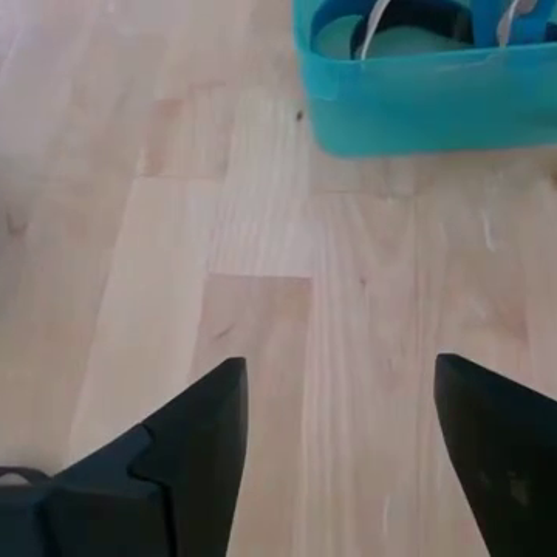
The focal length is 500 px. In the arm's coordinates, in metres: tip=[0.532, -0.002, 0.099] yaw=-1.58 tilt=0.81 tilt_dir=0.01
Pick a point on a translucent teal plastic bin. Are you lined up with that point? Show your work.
Translucent teal plastic bin: pixel (533, 93)
Where the gripper would land, going straight down: (325, 442)
Error right in the image ≈ 0.094 m
Error up in the image ≈ 0.141 m
Image right, in the arm's axes = (cos(yaw), sin(yaw)) = (cos(-1.58), sin(-1.58)) = (-0.009, -1.000)
Image up, in the arm's axes = (-sin(yaw), cos(yaw)) = (1.000, -0.009)
Move = error right · image right + error up · image up = 0.094 · (-0.009, -1.000) + 0.141 · (1.000, -0.009) = (0.140, -0.095) m
Goal = tip + move = (0.532, -0.002) + (0.140, -0.095) = (0.672, -0.097) m
Length of the move = √(0.140² + (-0.095)²) = 0.169 m
Lined up (within 0.02 m)? 0.169 ≥ 0.02, so no
